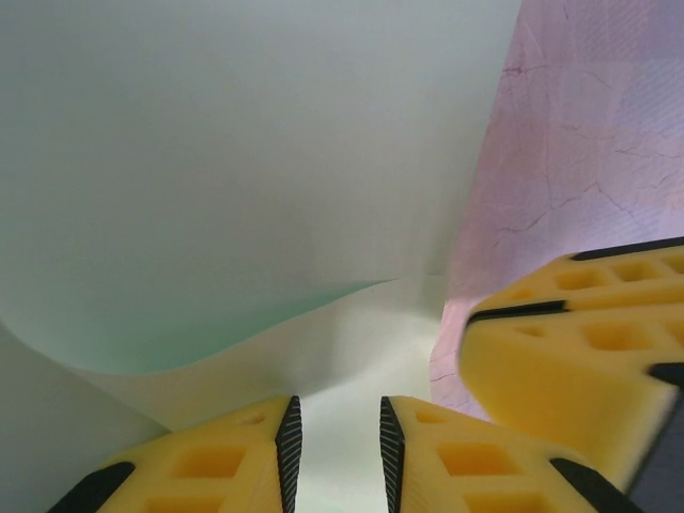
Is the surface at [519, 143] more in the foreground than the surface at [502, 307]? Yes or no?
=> no
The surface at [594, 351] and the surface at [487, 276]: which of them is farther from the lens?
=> surface at [487, 276]
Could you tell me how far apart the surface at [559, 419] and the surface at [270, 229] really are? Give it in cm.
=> 6.4
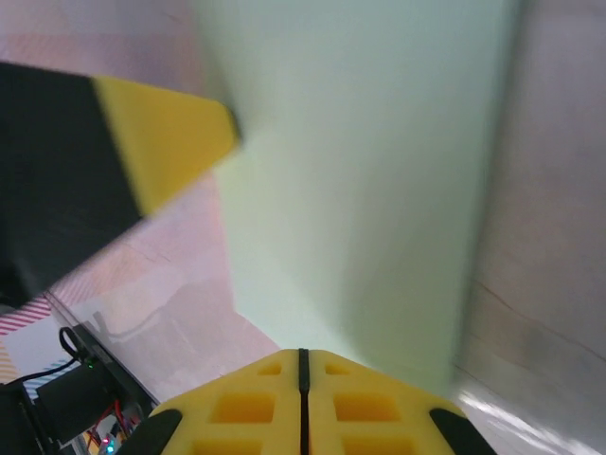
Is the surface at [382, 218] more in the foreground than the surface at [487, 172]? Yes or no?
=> no
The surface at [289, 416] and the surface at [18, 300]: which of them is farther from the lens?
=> surface at [18, 300]
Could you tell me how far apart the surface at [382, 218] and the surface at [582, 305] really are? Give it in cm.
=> 4.3
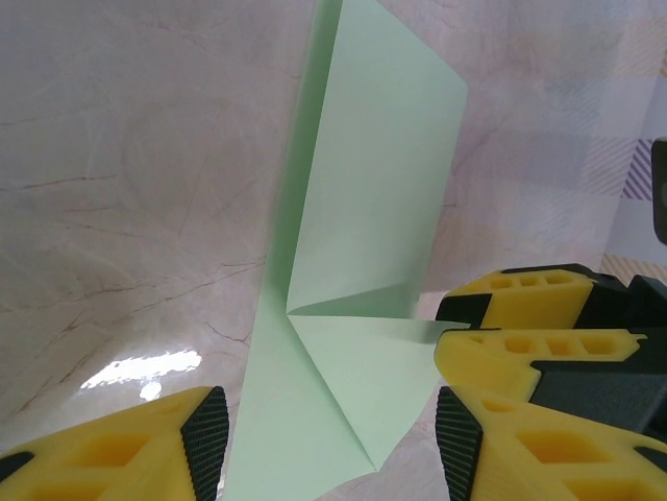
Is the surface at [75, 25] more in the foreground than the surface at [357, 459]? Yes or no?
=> yes
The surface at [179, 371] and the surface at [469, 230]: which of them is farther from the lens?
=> surface at [469, 230]
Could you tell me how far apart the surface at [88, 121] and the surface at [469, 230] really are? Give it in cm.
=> 19.4
